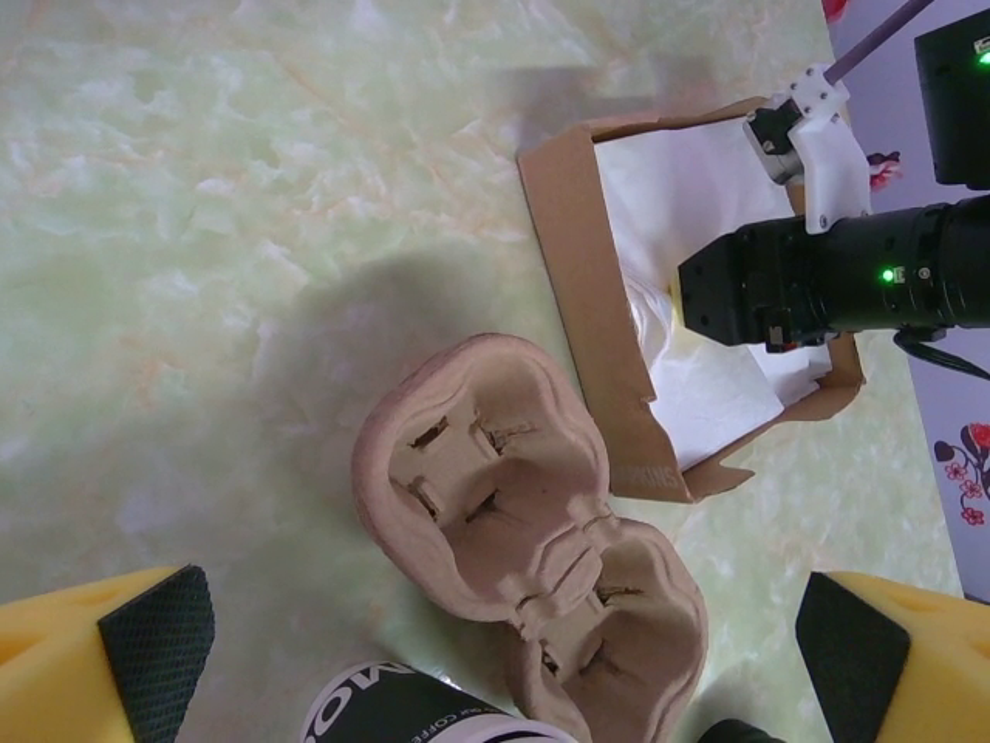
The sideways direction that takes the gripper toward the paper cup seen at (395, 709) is left.
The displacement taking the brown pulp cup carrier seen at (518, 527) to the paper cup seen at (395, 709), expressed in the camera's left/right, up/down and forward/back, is 4.7 cm to the left, 5.0 cm down and 6.0 cm back.
